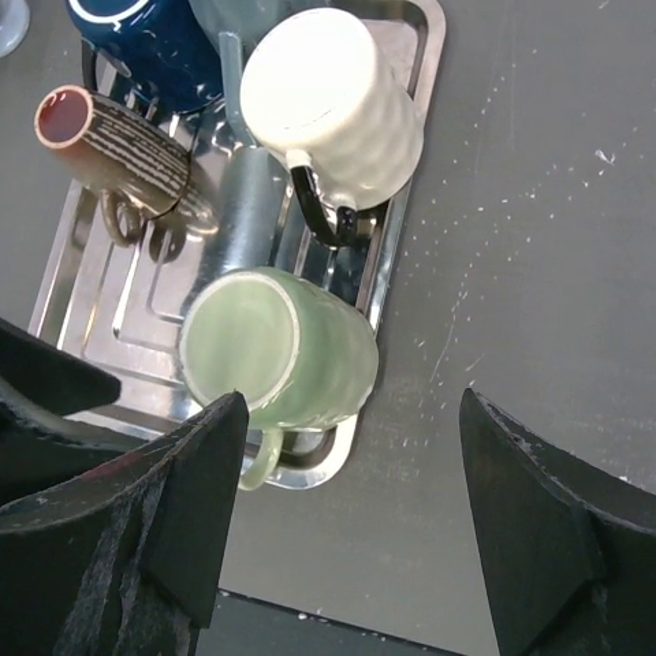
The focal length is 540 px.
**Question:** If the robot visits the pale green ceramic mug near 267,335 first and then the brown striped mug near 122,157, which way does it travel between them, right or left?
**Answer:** left

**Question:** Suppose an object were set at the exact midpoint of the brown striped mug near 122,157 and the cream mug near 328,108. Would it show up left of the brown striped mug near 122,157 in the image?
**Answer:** no

